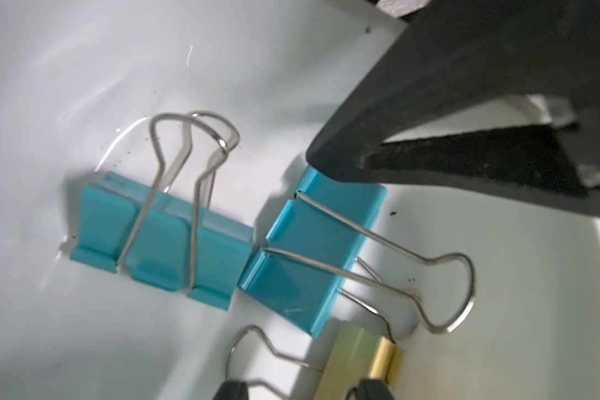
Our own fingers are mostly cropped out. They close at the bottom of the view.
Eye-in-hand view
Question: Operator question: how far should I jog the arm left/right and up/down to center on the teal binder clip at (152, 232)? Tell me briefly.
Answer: 4.5 cm left and 2.7 cm up, then it's aligned.

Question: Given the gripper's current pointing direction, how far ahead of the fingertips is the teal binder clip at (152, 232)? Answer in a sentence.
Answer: It's 3.1 cm.

